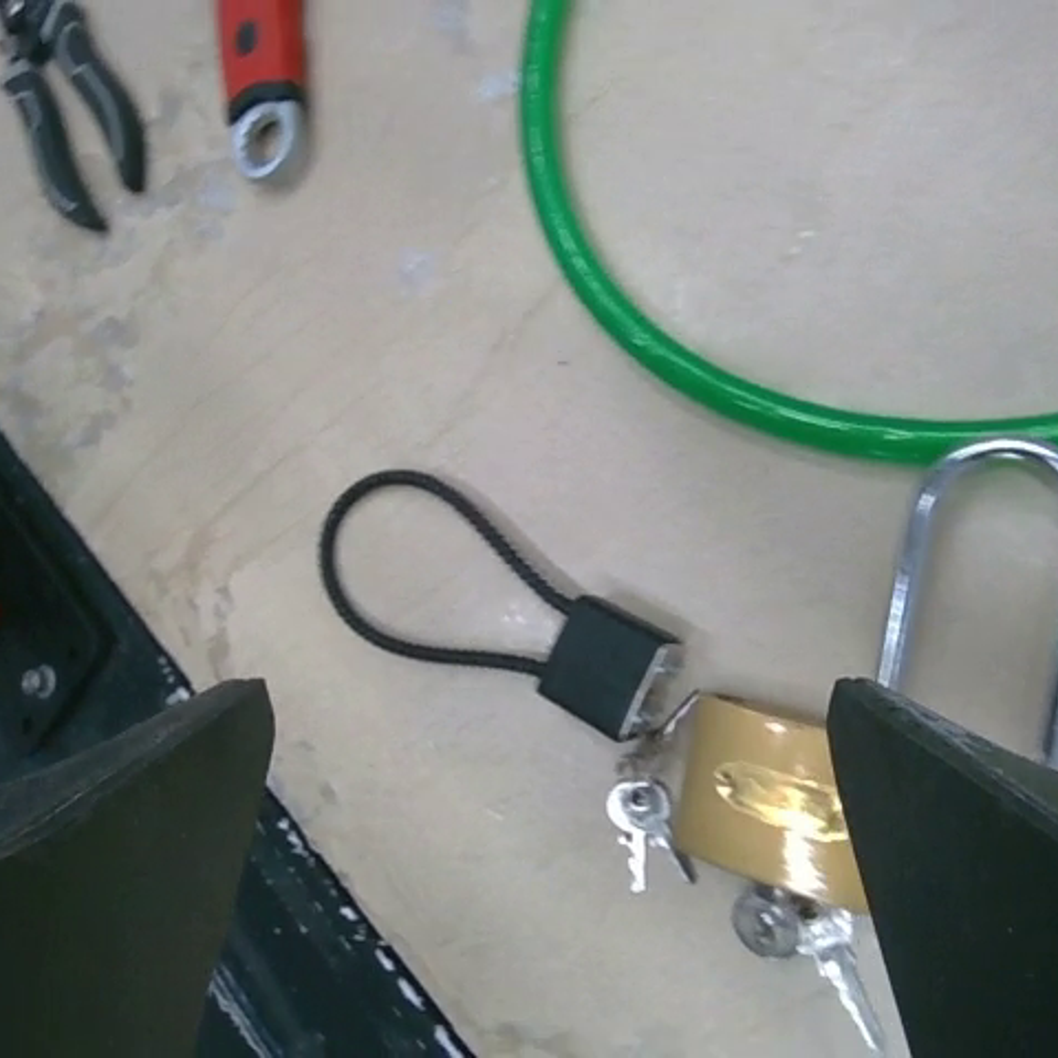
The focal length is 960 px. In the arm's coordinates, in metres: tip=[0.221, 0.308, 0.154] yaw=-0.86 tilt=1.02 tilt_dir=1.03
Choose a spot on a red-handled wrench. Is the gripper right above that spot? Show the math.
Red-handled wrench: at (276, 98)
Where the gripper would land: (774, 690)
Offset right in the picture ~ -0.174 m
Offset up in the picture ~ 0.217 m
Picture right, in the arm's axes = (cos(yaw), sin(yaw)) = (cos(-0.86), sin(-0.86)) = (0.652, -0.758)
Picture up, in the arm's axes = (-sin(yaw), cos(yaw)) = (0.758, 0.652)
Move = offset right * picture right + offset up * picture up = -0.174 * (0.652, -0.758) + 0.217 * (0.758, 0.652) = (0.051, 0.273) m
New position = tip + move = (0.221, 0.308) + (0.051, 0.273) = (0.272, 0.581) m
Distance to move = sqrt(0.051**2 + 0.273**2) = 0.278 m
Lined up (within 0.02 m)? 0.278 >= 0.02, so no
